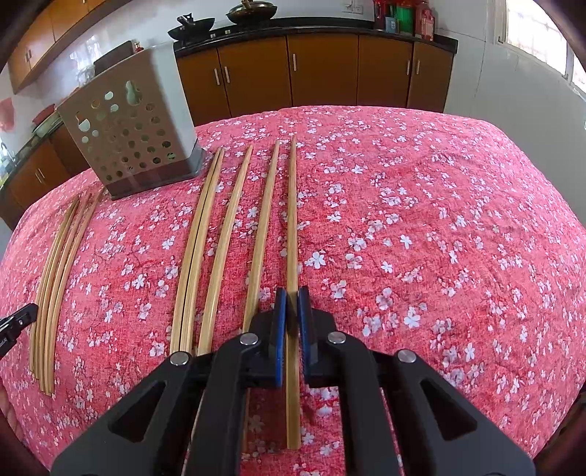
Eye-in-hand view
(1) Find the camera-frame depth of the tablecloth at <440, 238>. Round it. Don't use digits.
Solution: six inches
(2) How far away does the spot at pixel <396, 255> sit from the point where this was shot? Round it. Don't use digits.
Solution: six inches
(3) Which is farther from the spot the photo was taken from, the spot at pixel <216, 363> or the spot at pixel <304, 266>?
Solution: the spot at pixel <304, 266>
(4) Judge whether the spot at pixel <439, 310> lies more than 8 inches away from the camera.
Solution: no
